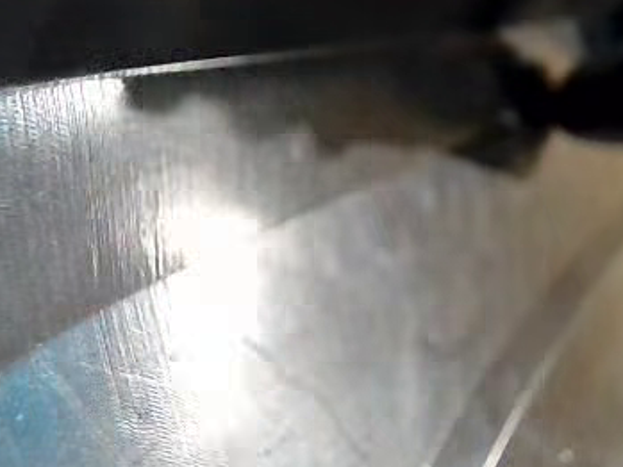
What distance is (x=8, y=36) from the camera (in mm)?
62

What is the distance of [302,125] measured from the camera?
0.086m

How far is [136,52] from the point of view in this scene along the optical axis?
7.1cm

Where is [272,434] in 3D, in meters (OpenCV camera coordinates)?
(-0.005, 0.027, 0.076)

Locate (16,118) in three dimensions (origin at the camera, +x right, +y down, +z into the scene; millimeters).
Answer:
(-34, -14, 64)

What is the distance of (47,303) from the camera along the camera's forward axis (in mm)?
63

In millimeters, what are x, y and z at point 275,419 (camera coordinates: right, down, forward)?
(-5, 25, 77)

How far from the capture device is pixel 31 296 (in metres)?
0.062

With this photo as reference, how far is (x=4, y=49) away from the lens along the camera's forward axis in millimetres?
62

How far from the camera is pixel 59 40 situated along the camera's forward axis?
0.214 ft

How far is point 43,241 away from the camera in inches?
2.50

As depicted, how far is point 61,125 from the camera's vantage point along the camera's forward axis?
6.6 centimetres
